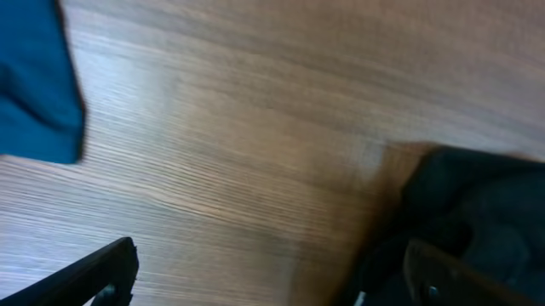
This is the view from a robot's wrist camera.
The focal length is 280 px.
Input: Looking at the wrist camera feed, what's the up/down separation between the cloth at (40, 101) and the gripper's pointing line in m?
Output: Up 0.021 m.
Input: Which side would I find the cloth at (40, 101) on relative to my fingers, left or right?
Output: Left.
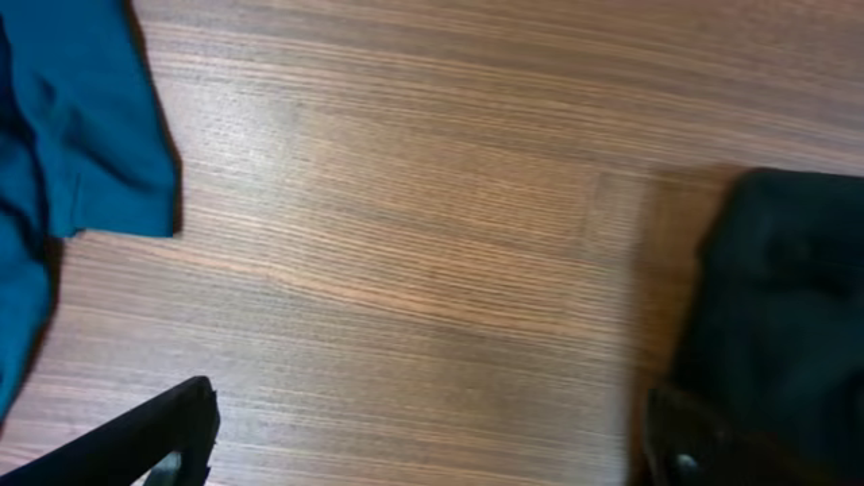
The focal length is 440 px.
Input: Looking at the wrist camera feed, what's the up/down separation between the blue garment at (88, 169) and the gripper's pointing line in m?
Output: Up 0.010 m.
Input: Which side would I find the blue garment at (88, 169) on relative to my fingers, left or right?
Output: Left.
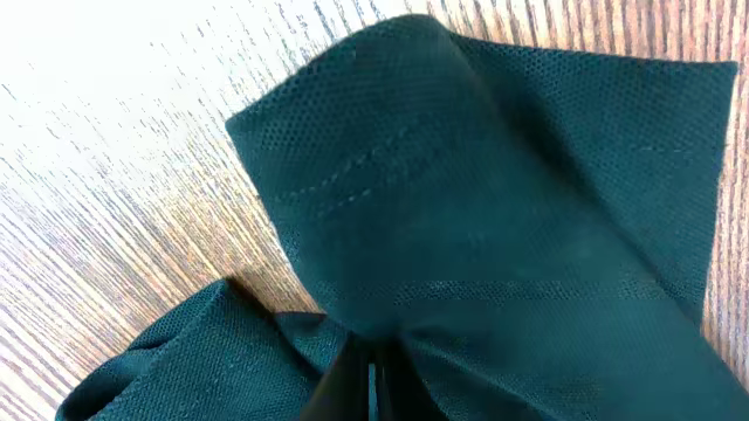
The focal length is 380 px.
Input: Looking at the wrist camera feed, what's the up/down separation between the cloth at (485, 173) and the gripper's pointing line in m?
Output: Up 0.044 m.
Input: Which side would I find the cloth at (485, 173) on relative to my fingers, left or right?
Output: Right.
